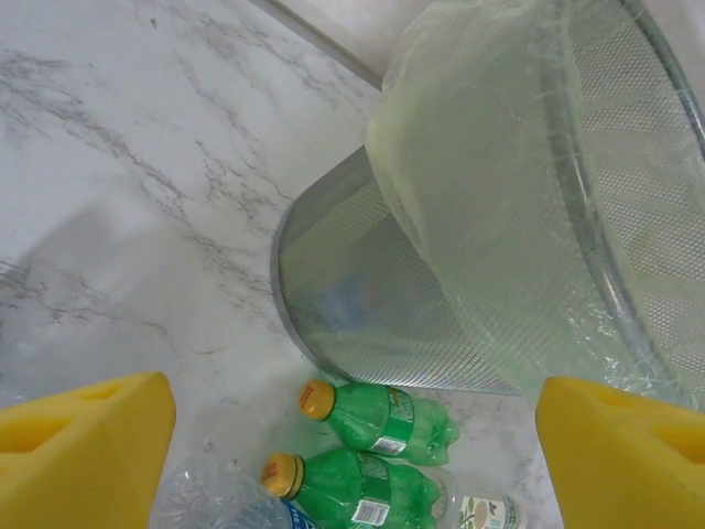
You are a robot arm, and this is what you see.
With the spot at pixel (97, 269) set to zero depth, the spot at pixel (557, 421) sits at -21.9 centimetres.
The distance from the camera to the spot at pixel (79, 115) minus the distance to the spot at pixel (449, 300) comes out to 9.3 centimetres.
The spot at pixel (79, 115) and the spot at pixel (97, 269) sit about 11.9 centimetres from each other.
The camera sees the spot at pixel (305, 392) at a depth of 35.2 centimetres.
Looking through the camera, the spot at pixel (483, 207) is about 18.4 centimetres away.
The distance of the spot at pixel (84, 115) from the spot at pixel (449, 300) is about 30.1 centimetres.
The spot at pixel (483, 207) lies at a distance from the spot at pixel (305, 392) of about 23.2 centimetres.
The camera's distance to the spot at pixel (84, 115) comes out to 32.2 centimetres.
